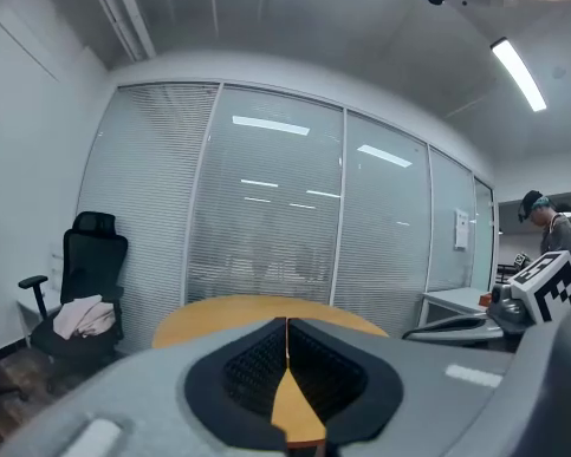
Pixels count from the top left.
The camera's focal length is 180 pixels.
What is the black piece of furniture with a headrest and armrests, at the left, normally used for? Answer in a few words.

Sitting on

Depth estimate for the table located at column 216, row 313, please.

79.5cm

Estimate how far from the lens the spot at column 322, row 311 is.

98.4cm

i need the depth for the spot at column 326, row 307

106.4cm

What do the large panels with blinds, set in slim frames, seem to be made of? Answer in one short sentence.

They seem to be made of glass.

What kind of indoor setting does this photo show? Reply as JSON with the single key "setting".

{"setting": "office"}

